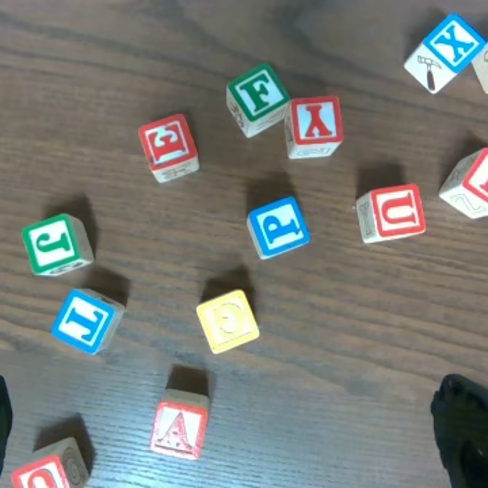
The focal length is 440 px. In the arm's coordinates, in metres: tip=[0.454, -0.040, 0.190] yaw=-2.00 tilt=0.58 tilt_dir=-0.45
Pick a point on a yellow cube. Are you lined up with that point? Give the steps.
Yellow cube: pixel (224, 312)
Spot straight below the gripper: (211, 335)
Error right in the picture ~ 0.007 m
Error up in the picture ~ 0.013 m
Picture right, in the arm's axes = (cos(yaw), sin(yaw)) = (cos(-2.00), sin(-2.00)) = (-0.416, -0.909)
Picture up, in the arm's axes = (-sin(yaw), cos(yaw)) = (0.909, -0.416)
Move = error right * picture right + error up * picture up = 0.007 * (-0.416, -0.909) + 0.013 * (0.909, -0.416) = (0.009, -0.012) m
Target = tip + move = (0.454, -0.040) + (0.009, -0.012) = (0.463, -0.052) m
Distance to move = sqrt(0.009**2 + (-0.012)**2) = 0.015 m
Lined up (within 0.02 m)? 0.015 < 0.02, so yes
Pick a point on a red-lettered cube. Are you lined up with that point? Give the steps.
Red-lettered cube: pixel (164, 134)
Spot straight below the gripper: (211, 335)
Error right in the picture ~ -0.030 m
Error up in the picture ~ 0.121 m
Picture right, in the arm's axes = (cos(yaw), sin(yaw)) = (cos(-2.00), sin(-2.00)) = (-0.416, -0.909)
Picture up, in the arm's axes = (-sin(yaw), cos(yaw)) = (0.909, -0.416)
Move = error right * picture right + error up * picture up = -0.030 * (-0.416, -0.909) + 0.121 * (0.909, -0.416) = (0.122, -0.023) m
Target = tip + move = (0.454, -0.040) + (0.122, -0.023) = (0.576, -0.063) m
Distance to move = sqrt(0.122**2 + (-0.023)**2) = 0.124 m
Lined up (within 0.02 m)? 0.124 >= 0.02, so no
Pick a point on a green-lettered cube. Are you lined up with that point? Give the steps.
Green-lettered cube: pixel (56, 236)
Spot straight below the gripper: (211, 335)
Error right in the picture ~ -0.095 m
Error up in the picture ~ 0.058 m
Picture right, in the arm's axes = (cos(yaw), sin(yaw)) = (cos(-2.00), sin(-2.00)) = (-0.416, -0.909)
Picture up, in the arm's axes = (-sin(yaw), cos(yaw)) = (0.909, -0.416)
Move = error right * picture right + error up * picture up = -0.095 * (-0.416, -0.909) + 0.058 * (0.909, -0.416) = (0.092, 0.062) m
Target = tip + move = (0.454, -0.040) + (0.092, 0.062) = (0.546, 0.022) m
Distance to move = sqrt(0.092**2 + 0.062**2) = 0.111 m
Lined up (within 0.02 m)? 0.111 >= 0.02, so no
